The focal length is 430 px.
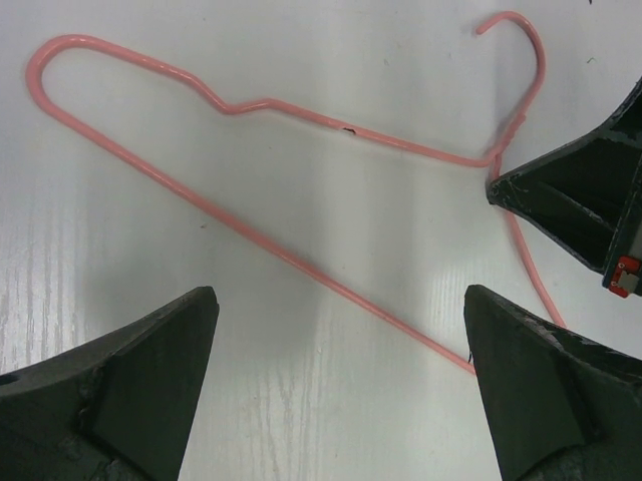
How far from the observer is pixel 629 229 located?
16.4 cm

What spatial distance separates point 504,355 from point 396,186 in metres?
0.129

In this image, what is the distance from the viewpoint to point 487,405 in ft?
0.409

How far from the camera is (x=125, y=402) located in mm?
88

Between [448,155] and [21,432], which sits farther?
[448,155]

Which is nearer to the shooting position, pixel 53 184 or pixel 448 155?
pixel 53 184

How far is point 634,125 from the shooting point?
0.531ft

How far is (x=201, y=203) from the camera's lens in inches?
7.46

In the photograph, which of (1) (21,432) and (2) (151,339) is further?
(2) (151,339)

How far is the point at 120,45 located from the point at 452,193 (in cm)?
17.5

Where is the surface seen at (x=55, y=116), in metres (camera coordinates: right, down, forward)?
(-0.102, -0.048, 0.172)

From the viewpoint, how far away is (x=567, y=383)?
0.259ft

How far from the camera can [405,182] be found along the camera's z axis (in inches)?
8.98

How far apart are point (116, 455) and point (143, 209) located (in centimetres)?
11.5

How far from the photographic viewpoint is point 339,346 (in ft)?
0.686

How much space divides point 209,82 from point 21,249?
0.326 ft

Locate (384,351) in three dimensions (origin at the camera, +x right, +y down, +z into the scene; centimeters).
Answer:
(3.3, 5.6, 21.8)

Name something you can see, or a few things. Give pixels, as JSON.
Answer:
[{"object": "hanger", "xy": [343, 127]}]
